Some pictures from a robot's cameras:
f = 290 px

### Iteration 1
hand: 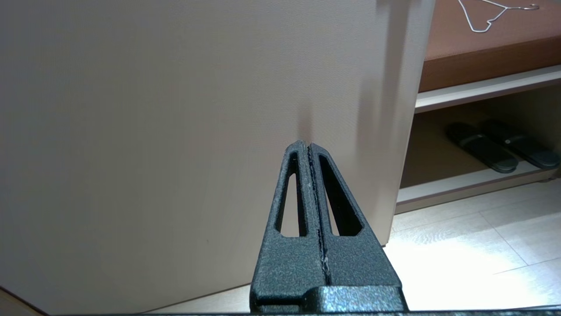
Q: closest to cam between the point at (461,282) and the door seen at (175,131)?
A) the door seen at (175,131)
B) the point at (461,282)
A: A)
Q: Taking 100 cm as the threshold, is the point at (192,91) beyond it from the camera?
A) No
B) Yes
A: A)
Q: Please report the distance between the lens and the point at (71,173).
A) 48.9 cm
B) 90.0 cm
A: A)
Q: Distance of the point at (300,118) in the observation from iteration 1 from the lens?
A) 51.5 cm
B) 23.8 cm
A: A)

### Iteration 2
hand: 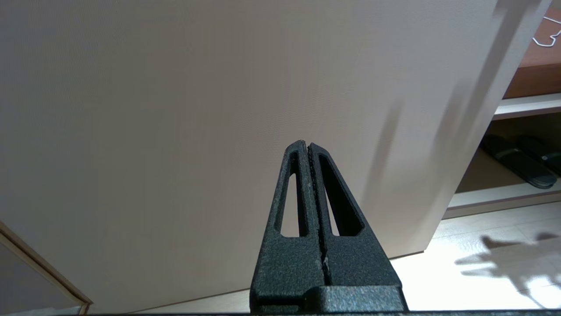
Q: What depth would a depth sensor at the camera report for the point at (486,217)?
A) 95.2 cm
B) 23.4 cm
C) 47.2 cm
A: A)
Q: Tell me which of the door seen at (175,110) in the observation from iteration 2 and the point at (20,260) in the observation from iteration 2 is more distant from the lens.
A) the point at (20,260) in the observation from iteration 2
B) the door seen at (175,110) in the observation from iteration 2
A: A)
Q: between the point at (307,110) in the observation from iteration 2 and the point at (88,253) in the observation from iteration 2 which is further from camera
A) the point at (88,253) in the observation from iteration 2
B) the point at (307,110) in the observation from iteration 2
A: A)
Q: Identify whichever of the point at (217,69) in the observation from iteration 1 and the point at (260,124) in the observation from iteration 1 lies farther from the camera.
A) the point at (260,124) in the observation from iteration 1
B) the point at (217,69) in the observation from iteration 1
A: A)
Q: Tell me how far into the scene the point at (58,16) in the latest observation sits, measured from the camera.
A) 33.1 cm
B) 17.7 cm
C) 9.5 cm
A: A)
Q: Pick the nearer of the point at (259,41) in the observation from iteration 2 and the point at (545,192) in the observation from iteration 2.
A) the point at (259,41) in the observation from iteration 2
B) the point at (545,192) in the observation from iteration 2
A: A)
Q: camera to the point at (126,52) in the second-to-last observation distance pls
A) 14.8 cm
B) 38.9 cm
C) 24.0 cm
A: B)
